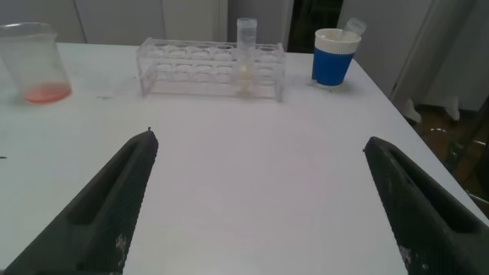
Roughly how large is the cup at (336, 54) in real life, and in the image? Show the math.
True size ~ 10.4 cm
Endpoints: (333, 86), (339, 29)
Apparent size = sqrt((339 - 333)**2 + (86 - 29)**2) = 57 px
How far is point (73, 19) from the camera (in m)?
1.282
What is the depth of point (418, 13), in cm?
129.2
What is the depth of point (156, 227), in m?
0.265
